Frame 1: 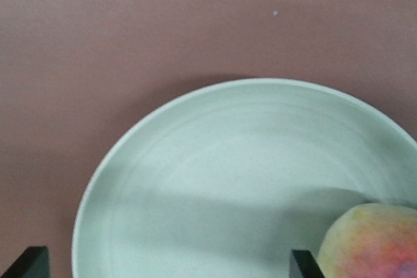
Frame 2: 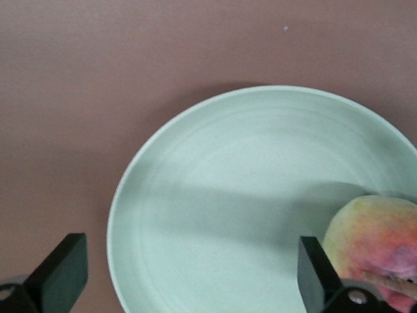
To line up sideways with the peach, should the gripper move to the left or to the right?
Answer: right
